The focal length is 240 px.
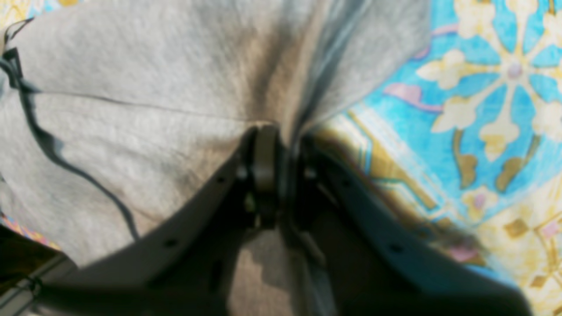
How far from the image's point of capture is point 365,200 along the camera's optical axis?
2.90 inches

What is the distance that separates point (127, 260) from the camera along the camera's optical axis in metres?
0.05

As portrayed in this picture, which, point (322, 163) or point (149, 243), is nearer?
point (149, 243)

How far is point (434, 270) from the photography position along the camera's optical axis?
0.05 metres

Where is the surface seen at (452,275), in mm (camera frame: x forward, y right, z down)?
(49, 35, 24)

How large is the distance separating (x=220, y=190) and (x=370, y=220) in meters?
0.05

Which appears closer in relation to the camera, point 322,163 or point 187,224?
point 187,224

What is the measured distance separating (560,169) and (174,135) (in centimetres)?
16.0

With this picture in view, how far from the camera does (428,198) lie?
0.10m

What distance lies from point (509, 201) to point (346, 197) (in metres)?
0.07

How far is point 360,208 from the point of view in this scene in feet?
0.23

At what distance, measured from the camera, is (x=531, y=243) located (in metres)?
0.10

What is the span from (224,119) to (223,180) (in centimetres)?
4.1

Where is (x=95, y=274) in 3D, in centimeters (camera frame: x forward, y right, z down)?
(4.9, -3.9, 2.4)

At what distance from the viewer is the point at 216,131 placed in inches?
4.56

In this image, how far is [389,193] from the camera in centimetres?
9.8

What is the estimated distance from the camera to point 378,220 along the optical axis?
0.214 ft

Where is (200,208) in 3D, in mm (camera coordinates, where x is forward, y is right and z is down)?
(70, -24, 15)

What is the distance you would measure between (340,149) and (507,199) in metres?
0.07
